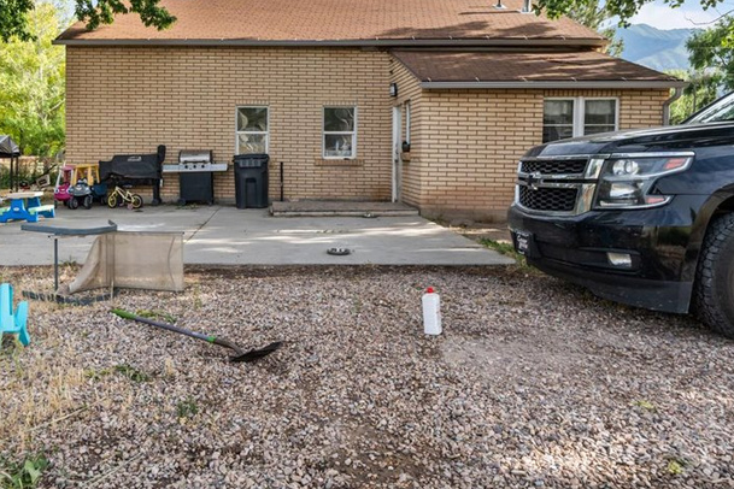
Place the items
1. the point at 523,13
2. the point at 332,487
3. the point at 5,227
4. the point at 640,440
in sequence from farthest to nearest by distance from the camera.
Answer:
the point at 523,13
the point at 5,227
the point at 640,440
the point at 332,487

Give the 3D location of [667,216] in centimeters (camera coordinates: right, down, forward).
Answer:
(181, -19, 361)

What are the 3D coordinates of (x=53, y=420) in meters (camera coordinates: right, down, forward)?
(-1.39, 0.77, 2.52)

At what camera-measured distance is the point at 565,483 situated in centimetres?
226

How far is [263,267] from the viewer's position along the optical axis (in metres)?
5.85

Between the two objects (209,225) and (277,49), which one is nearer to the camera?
(209,225)

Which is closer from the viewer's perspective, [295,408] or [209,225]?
[295,408]

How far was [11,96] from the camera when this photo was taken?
19.5m

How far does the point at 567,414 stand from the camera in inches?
110

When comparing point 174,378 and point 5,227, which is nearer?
point 174,378

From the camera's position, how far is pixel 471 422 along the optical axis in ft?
8.86

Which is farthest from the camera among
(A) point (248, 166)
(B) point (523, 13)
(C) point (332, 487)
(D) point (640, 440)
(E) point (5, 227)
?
(B) point (523, 13)

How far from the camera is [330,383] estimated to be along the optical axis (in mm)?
3095

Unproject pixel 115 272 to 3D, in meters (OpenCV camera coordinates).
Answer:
(-2.16, 0.23, 4.76)

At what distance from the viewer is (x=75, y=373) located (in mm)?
2951

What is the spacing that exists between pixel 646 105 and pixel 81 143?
11337mm

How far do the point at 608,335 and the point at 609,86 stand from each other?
7032mm

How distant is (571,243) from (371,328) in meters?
1.47

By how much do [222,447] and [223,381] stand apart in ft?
2.20

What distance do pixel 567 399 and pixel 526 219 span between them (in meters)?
1.80

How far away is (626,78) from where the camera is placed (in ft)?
31.3

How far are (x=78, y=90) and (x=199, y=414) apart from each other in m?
11.5

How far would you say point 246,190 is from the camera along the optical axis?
37.9 feet
